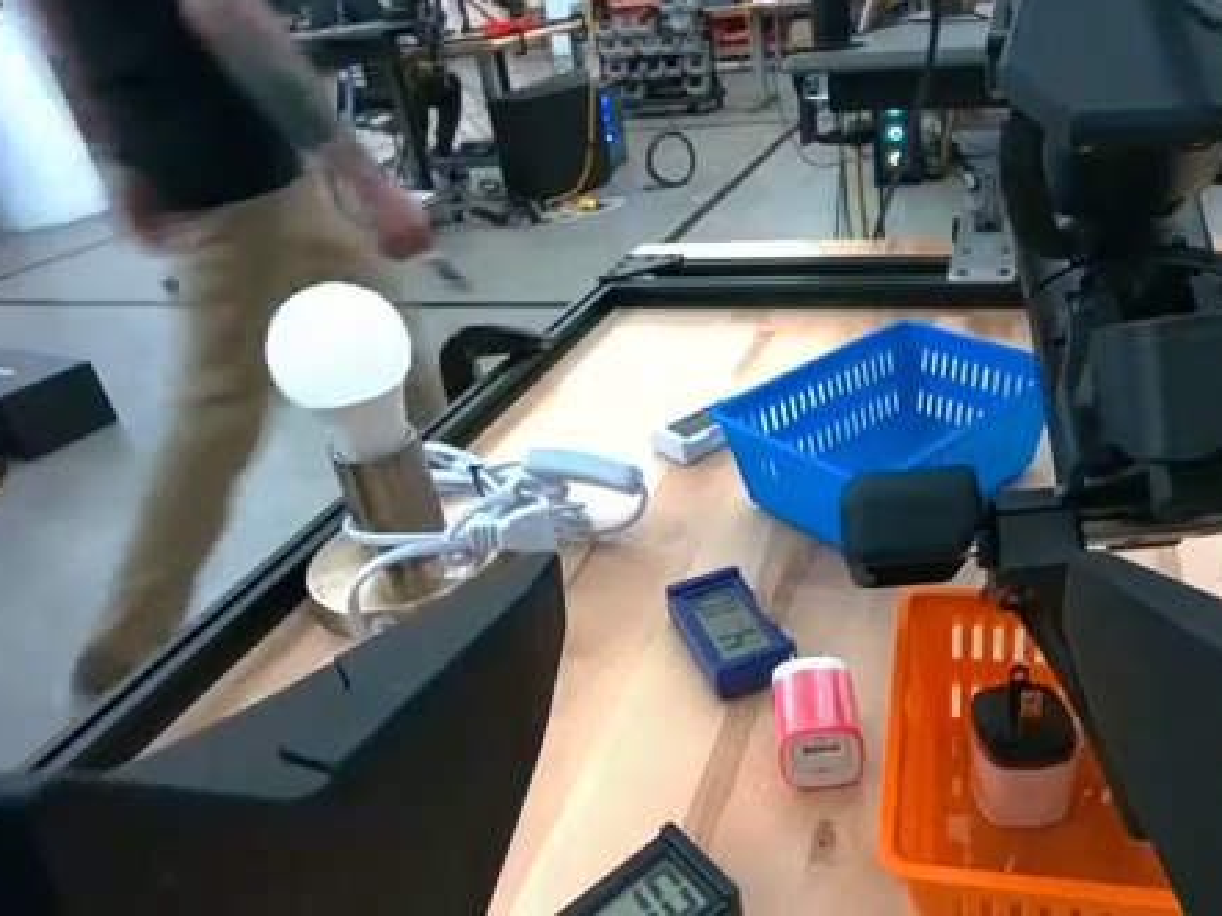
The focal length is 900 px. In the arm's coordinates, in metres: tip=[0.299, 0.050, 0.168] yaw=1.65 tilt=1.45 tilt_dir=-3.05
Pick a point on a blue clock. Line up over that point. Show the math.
Blue clock: at (735, 638)
Spot straight below the gripper: below the image
Error right in the image ≈ -0.032 m
Error up in the image ≈ 0.194 m
Image right, in the arm's axes = (cos(yaw), sin(yaw)) = (cos(1.65), sin(1.65)) = (-0.079, 0.997)
Image up, in the arm's axes = (-sin(yaw), cos(yaw)) = (-0.997, -0.079)
Move = error right * image right + error up * image up = -0.032 * (-0.079, 0.997) + 0.194 * (-0.997, -0.079) = (-0.191, -0.047) m
Goal = tip + move = (0.299, 0.050) + (-0.191, -0.047) = (0.108, 0.003) m
Distance to move = sqrt((-0.191)^2 + (-0.047)^2) = 0.197 m
Lined up before the move (within 0.02 m)? 0.197 >= 0.02, so no
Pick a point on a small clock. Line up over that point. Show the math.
Small clock: at (655, 873)
Spot straight below the gripper: below the image
Error right in the image ≈ -0.056 m
Error up in the image ≈ 0.091 m
Image right, in the arm's axes = (cos(yaw), sin(yaw)) = (cos(1.65), sin(1.65)) = (-0.079, 0.997)
Image up, in the arm's axes = (-sin(yaw), cos(yaw)) = (-0.997, -0.079)
Move = error right * image right + error up * image up = -0.056 * (-0.079, 0.997) + 0.091 * (-0.997, -0.079) = (-0.086, -0.063) m
Goal = tip + move = (0.299, 0.050) + (-0.086, -0.063) = (0.213, -0.013) m
Distance to move = sqrt((-0.086)^2 + (-0.063)^2) = 0.107 m
Lined up before the move (within 0.02 m)? 0.107 >= 0.02, so no
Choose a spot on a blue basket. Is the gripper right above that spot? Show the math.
Blue basket: at (925, 395)
Spot straight below the gripper: below the image
Error right in the image ≈ 0.081 m
Error up in the image ≈ 0.391 m
Image right, in the arm's axes = (cos(yaw), sin(yaw)) = (cos(1.65), sin(1.65)) = (-0.079, 0.997)
Image up, in the arm's axes = (-sin(yaw), cos(yaw)) = (-0.997, -0.079)
Move = error right * image right + error up * image up = 0.081 * (-0.079, 0.997) + 0.391 * (-0.997, -0.079) = (-0.396, 0.050) m
Goal = tip + move = (0.299, 0.050) + (-0.396, 0.050) = (-0.097, 0.100) m
Distance to move = sqrt((-0.396)^2 + 0.050^2) = 0.399 m
Lined up (within 0.02 m)? 0.399 >= 0.02, so no
